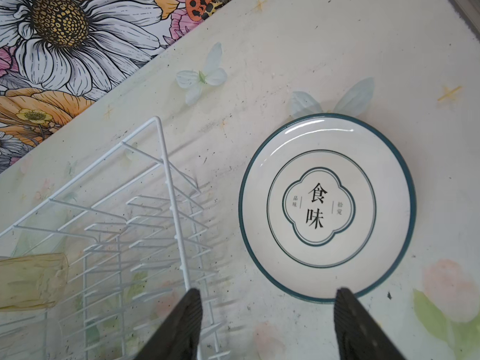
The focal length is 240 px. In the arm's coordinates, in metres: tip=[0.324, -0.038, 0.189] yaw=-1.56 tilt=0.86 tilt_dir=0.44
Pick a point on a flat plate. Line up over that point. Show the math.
Flat plate: at (326, 207)
Spot straight below the gripper: (336, 266)
Gap right in the image ≈ -0.006 m
Gap up in the image ≈ 0.054 m
Image right, in the arm's axes = (cos(yaw), sin(yaw)) = (cos(-1.56), sin(-1.56)) = (0.011, -1.000)
Image up, in the arm's axes = (-sin(yaw), cos(yaw)) = (1.000, 0.011)
Move = gap right * image right + gap up * image up = -0.006 * (0.011, -1.000) + 0.054 * (1.000, 0.011) = (0.054, 0.007) m
Target = tip + move = (0.324, -0.038) + (0.054, 0.007) = (0.378, -0.031) m
Distance to move = sqrt(0.054^2 + 0.007^2) = 0.054 m
Lined up before moving (within 0.02 m)? 0.054 >= 0.02, so no
